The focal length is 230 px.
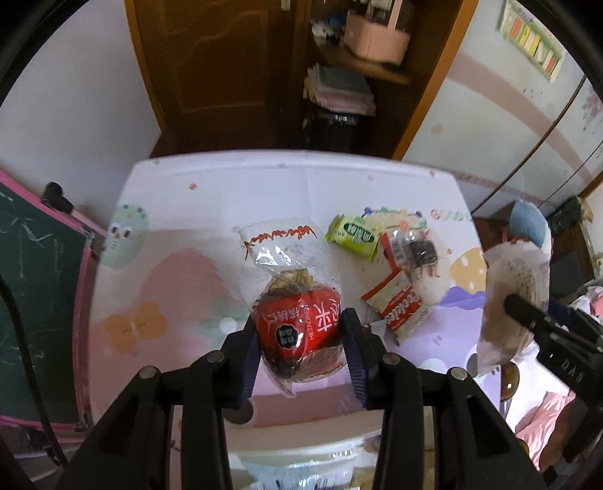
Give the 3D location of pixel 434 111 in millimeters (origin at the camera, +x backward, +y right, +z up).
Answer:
(-609, 457, 469)

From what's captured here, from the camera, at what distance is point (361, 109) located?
859 millimetres

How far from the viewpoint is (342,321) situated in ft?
0.34

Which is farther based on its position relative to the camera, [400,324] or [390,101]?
[390,101]

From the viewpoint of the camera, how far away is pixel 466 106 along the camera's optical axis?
558 millimetres

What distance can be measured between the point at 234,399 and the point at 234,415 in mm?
218

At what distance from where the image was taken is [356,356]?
0.266 feet

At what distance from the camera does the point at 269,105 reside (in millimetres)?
1229

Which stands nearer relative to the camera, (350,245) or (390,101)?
(350,245)

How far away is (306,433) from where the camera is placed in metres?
0.17

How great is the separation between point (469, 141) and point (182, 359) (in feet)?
3.70

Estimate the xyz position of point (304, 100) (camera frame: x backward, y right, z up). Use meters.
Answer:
(-1.113, 0.017, 0.803)

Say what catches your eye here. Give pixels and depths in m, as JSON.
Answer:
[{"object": "red snack bag", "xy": [297, 328], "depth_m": 0.090}, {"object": "dark-cake pack", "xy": [415, 252], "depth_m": 0.308}, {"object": "cookie packet", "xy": [401, 311], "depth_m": 0.266}, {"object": "bench", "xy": [211, 210], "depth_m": 0.321}]

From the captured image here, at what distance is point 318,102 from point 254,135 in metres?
0.63

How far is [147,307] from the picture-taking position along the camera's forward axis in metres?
0.25

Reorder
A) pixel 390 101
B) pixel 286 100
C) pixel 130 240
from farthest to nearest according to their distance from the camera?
pixel 286 100 > pixel 390 101 > pixel 130 240

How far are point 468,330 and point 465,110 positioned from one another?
2.522 ft

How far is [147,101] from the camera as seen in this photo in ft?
3.16
